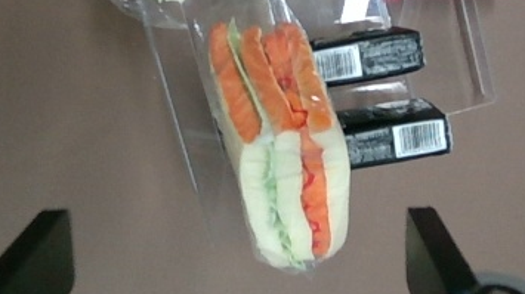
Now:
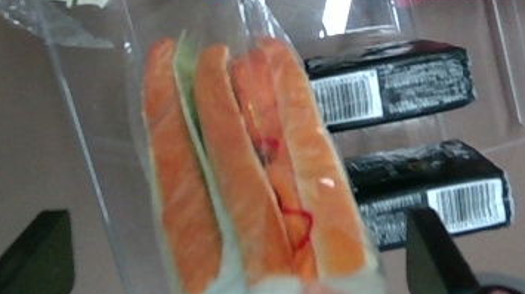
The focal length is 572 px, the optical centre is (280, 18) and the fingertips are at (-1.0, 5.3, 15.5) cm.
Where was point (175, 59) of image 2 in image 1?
[228, 35]
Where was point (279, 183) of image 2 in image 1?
[291, 98]
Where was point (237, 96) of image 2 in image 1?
[267, 56]
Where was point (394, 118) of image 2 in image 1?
[370, 78]
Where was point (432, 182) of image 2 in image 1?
[396, 122]
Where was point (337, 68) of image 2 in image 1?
[332, 44]
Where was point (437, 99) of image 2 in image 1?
[398, 65]
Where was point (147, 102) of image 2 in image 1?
[213, 60]
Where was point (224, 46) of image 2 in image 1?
[258, 28]
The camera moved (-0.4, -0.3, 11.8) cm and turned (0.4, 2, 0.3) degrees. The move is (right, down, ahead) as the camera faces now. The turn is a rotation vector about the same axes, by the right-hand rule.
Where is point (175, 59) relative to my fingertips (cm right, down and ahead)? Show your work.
In image 1: (228, 35)
Lens distortion: small
Corrected for the turn = (228, 35) rotated by (-0.4, -2, -0.3) degrees = (208, 39)
Disparity in x = 208 − 175 = 33 px
Pixels from centre = 208 − 280 = -72 px
Depth = (focal length × move right − pixels from centre × move ahead) ÷ disparity = (572 × (-0.4) − (-72) × 11.8) ÷ 33 = (-228.8 − (-849.6)) ÷ 33 = 620.8 ÷ 33 = 18.8 cm
Right of the camera = (x − centre x) × depth ÷ focal length = (175 − 280) × 18.8 ÷ 572 = -3.5 cm
Down from the camera = (y − centre y) × depth ÷ focal length = (59 − 18) × 18.8 ÷ 572 = 1.3 cm
Offset = (right, down, depth) − fingertips = (-3.5, 1.3, 18.8) − (-1.0, 5.3, 15.5) = (-2.5, -4.0, 3.3) cm
Between the fingers? no
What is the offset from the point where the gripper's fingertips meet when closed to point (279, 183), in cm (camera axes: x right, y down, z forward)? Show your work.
In image 1: (291, 98)
Lens distortion: small
Corrected for the turn = (291, 98) rotated by (-0.4, -2, -0.3) degrees = (271, 102)
Disparity in y = 102 − 183 = -81 px
Pixels from centre = 102 − 18 = 84 px
Depth = (focal length × move down − pixels from centre × move ahead) ÷ disparity = (572 × (-0.3) − 84 × 11.8) ÷ (-81) = (-171.6 − 991.2) ÷ (-81) = -1162.8 ÷ (-81) = 14.4 cm
Right of the camera = (x − centre x) × depth ÷ focal length = (279 − 280) × 14.4 ÷ 572 = 0.0 cm
Down from the camera = (y − centre y) × depth ÷ focal length = (183 − 18) × 14.4 ÷ 572 = 4.2 cm
Offset = (right, down, depth) − fingertips = (0.0, 4.2, 14.4) − (-1.0, 5.3, 15.5) = (1.0, -1.1, -1.1) cm
Between the fingers? maybe
